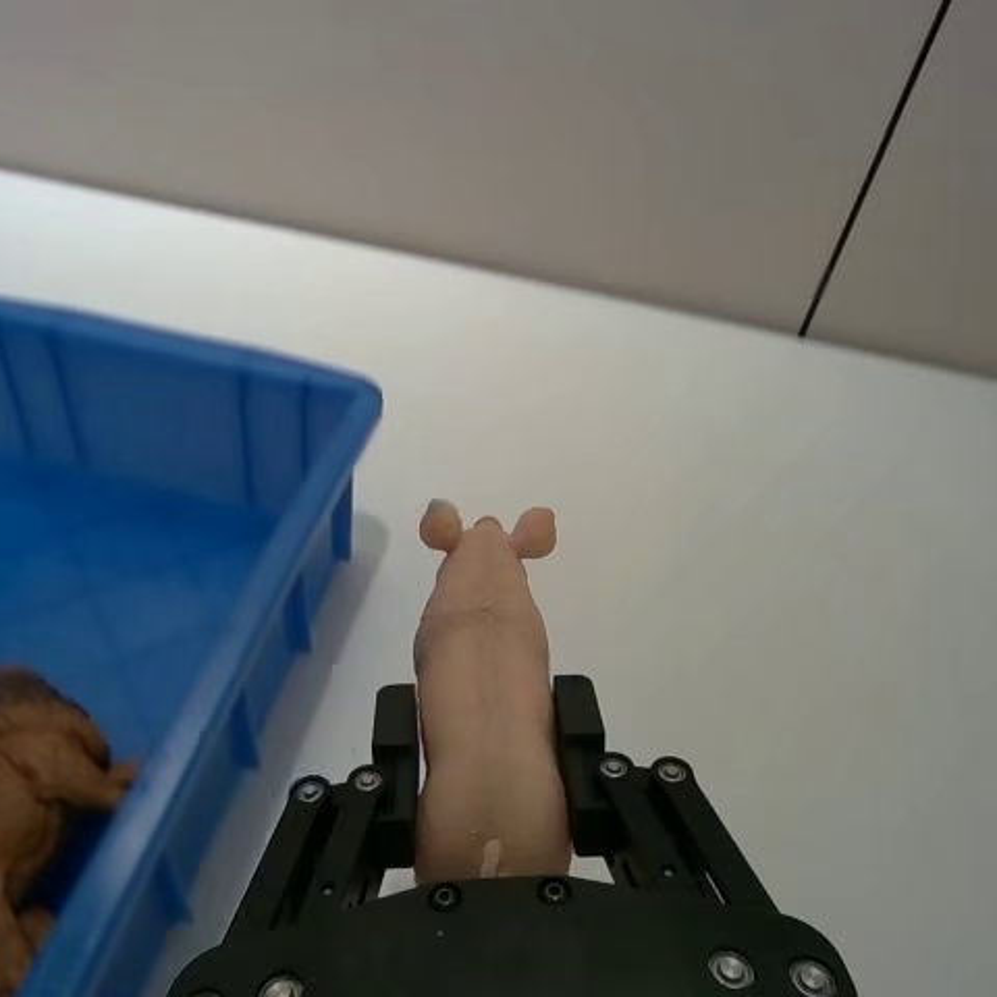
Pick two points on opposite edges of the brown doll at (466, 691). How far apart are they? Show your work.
True size ≈ 2.6 cm
Edges: (418, 691), (549, 691)
Size in pixels = 549 − 418 = 131 px
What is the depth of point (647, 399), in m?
0.434
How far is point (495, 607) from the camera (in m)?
0.169
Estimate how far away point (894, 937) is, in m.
0.238
